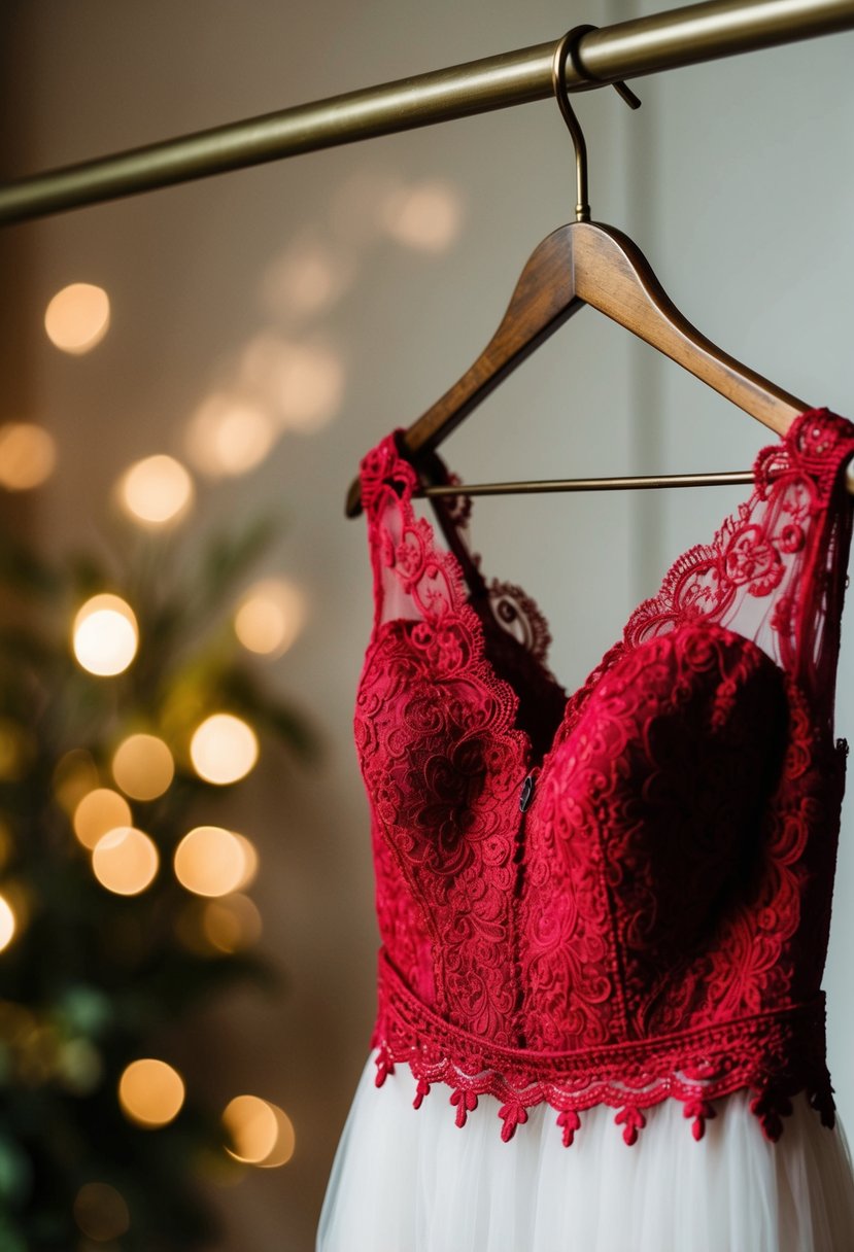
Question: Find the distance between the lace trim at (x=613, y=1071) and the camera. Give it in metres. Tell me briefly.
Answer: Its depth is about 1.18 metres.

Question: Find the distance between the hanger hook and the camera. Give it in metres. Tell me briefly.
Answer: Its depth is about 1.15 metres.

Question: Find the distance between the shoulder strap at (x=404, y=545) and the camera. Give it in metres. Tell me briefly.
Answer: Its depth is about 1.33 metres.

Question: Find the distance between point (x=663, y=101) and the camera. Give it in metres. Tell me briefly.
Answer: Its depth is about 1.78 metres.

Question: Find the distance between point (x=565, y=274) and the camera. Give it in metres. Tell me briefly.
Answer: Its depth is about 1.23 metres.

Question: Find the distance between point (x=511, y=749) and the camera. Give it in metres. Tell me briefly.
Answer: Its depth is about 1.25 metres.

